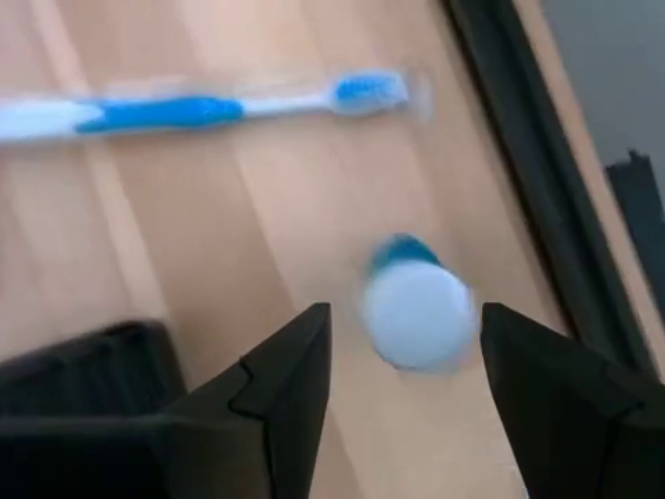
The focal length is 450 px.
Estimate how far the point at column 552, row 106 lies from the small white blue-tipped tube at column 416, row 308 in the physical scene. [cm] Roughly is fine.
11 cm
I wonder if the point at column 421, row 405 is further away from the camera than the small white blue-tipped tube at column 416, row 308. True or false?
True
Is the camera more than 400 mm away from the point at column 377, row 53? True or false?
False
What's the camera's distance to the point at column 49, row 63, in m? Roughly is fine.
0.19 m
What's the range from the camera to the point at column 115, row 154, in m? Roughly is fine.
0.19 m
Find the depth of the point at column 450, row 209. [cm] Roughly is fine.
18 cm
